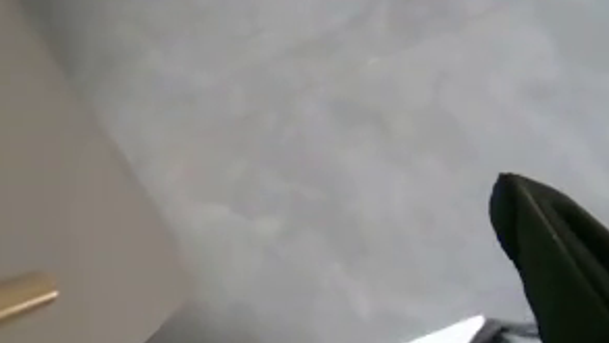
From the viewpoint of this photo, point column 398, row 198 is 76.5 cm away.
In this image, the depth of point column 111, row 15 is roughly 77.4 cm.
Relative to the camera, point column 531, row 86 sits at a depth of 77.8 cm.
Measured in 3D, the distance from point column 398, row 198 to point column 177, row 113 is 26.1 cm.
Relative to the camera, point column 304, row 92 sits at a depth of 77.1 cm.
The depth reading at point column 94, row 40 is 77.2 cm.
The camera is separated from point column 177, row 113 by 76.7 cm.
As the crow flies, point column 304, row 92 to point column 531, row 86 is 23.8 cm.
